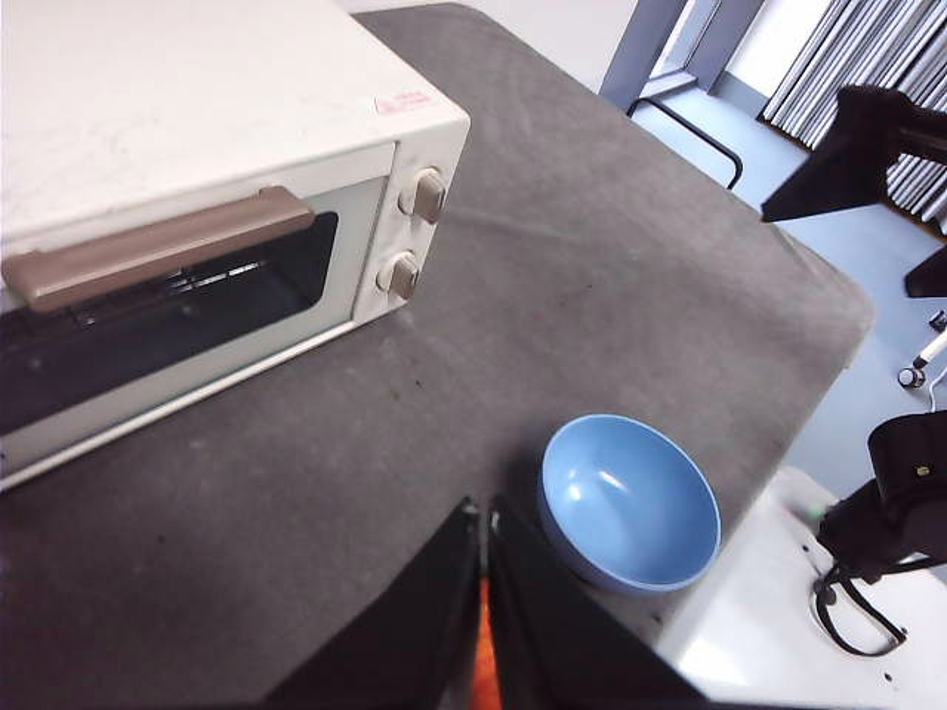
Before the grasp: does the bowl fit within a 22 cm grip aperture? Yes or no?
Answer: Yes
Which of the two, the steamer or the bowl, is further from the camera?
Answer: The bowl
